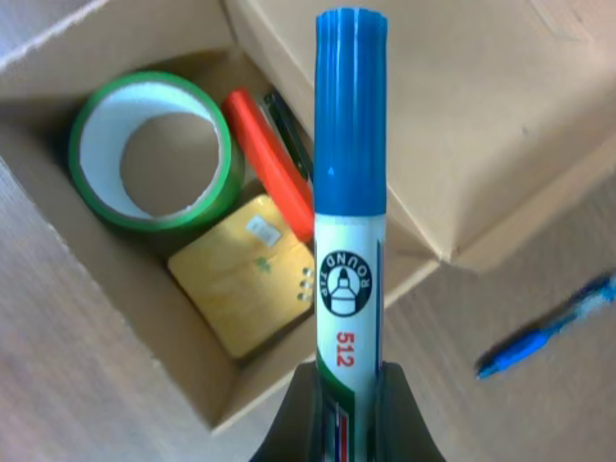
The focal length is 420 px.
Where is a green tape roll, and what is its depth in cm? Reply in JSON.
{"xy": [145, 95], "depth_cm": 25.0}
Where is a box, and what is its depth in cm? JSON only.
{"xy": [539, 85], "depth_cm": 20.7}
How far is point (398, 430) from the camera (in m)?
0.063
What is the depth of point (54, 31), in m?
0.183
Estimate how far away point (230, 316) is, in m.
0.274
